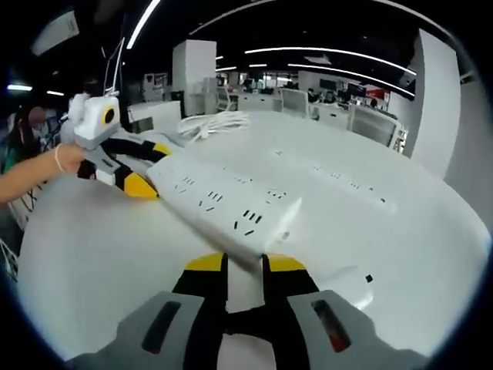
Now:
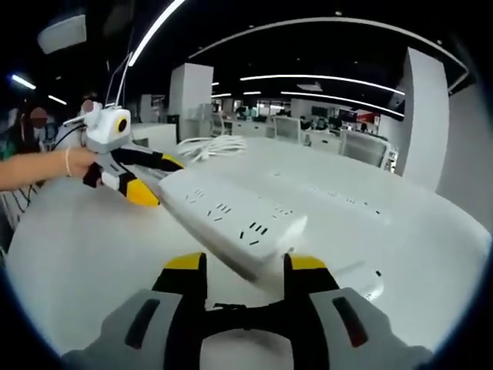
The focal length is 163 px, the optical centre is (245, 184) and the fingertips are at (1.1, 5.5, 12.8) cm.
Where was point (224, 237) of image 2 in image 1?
[218, 228]
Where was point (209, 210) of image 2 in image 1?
[200, 200]
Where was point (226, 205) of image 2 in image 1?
[217, 193]
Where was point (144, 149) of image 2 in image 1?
[136, 138]
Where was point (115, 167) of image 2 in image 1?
[108, 162]
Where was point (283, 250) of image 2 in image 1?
[278, 239]
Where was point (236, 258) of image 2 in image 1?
[232, 249]
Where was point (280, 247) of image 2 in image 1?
[275, 235]
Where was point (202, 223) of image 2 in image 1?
[194, 214]
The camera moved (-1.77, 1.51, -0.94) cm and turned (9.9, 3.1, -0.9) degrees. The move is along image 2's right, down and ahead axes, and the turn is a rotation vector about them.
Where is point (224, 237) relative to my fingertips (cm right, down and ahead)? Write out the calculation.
Match in image 1: (218, 228)
Lens distortion: small
Without the rotation = (218, 228) rotated by (-9.9, -3.1, 0.9) degrees = (206, 260)
Disparity in y = 260 - 237 = 23 px
Pixels from centre = 260 - 184 = 76 px
Depth = (focal length · move down - pixels from centre · move ahead) / disparity = (163 · 1.51 - 76 · (-0.94)) / 23 = (246.13 - (-71.44)) / 23 = 317.57 / 23 = 13.8 cm
Right of the camera ≈ -1.8 cm
Down from the camera ≈ 4.7 cm
Offset = (right, down, depth) - fingertips = (-1.8, 4.7, 13.8) - (1.1, 5.5, 12.8) = (-2.9, -0.8, 1.0) cm
Between the fingers? maybe
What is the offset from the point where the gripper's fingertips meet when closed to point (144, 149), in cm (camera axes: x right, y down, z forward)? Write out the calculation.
Match in image 1: (136, 138)
Lens distortion: too large to triangulate
Depth by eye ≈ 25.5 cm
Right of the camera ≈ -18.7 cm
Down from the camera ≈ -6.5 cm
Offset = (right, down, depth) - fingertips = (-18.7, -6.5, 25.5) - (1.1, 5.5, 12.8) = (-19.8, -12.0, 12.7) cm
Between the fingers? no
